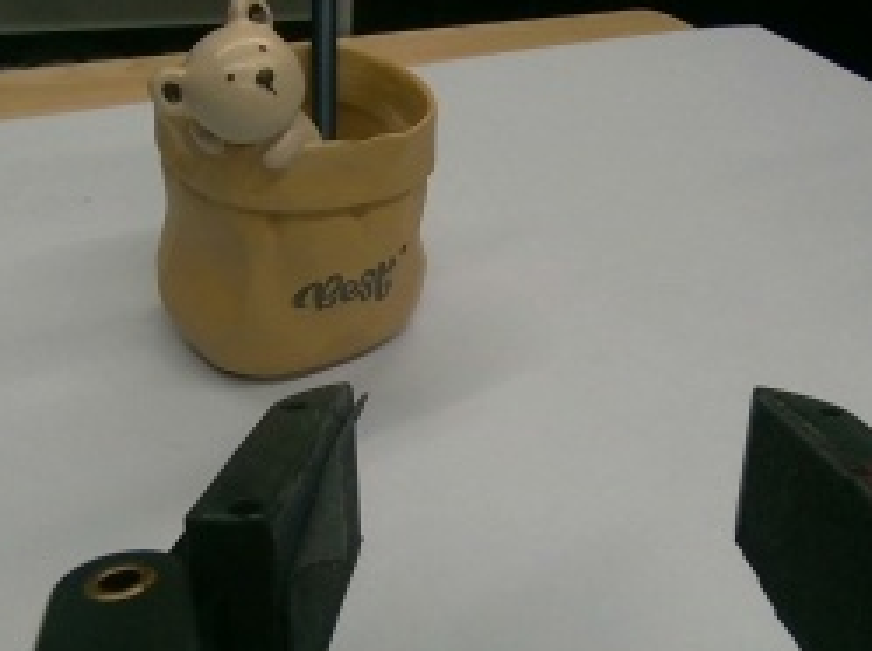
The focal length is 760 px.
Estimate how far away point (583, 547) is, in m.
0.214
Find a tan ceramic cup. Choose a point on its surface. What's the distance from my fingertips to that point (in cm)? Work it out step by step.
Where the fingertips would meet: at (541, 460), depth ≈ 11.4 cm
Tan ceramic cup: at (288, 250), depth ≈ 20.9 cm
Forward = object depth − fingertip depth = 20.9 − 11.4 = 9.5 cm
Right of the fingertips ≈ -6.1 cm
Down from the fingertips ≈ -5.1 cm
Distance = √(forward² + right² + down²) = √(9.5² + (-6.1)² + (-5.1)²) = 12.4 cm
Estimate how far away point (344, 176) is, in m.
0.202
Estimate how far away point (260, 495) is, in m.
0.074
